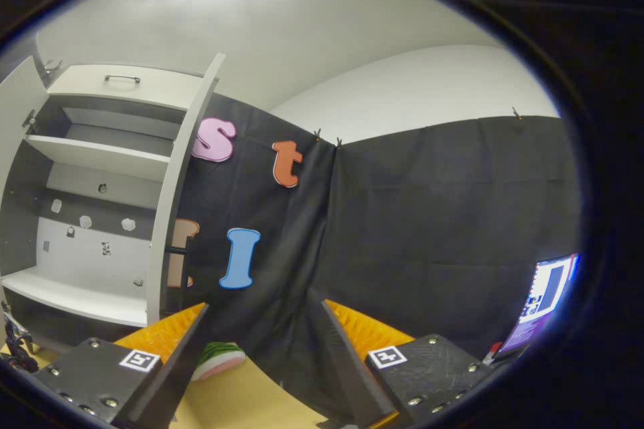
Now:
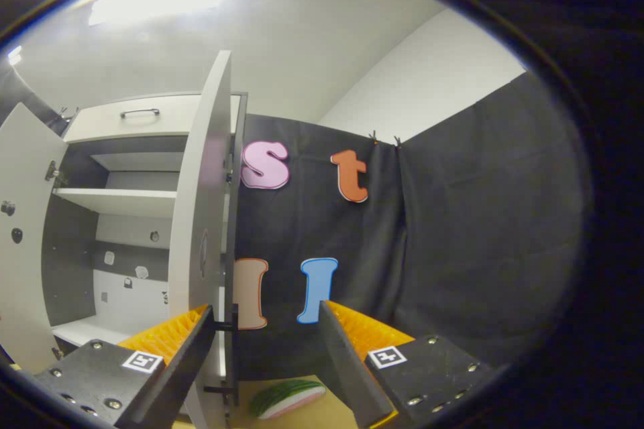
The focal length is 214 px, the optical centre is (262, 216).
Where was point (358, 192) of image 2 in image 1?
[289, 178]
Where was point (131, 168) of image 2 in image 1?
[95, 124]
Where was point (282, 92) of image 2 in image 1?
[249, 75]
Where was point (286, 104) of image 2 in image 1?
[248, 87]
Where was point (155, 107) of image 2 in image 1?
[137, 76]
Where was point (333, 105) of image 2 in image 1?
[289, 98]
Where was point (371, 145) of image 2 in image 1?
[313, 140]
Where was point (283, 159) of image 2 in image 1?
[230, 137]
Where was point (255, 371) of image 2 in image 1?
hidden
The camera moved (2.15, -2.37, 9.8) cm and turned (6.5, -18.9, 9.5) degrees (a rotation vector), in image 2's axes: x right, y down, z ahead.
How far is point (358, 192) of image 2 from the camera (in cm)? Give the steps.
Same point in image 1: (289, 178)
Lens distortion: too large to triangulate
Estimated depth ≈ 82.9 cm
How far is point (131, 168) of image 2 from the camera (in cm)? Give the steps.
Same point in image 1: (95, 124)
Lens distortion: too large to triangulate
Estimated depth ≈ 60.4 cm
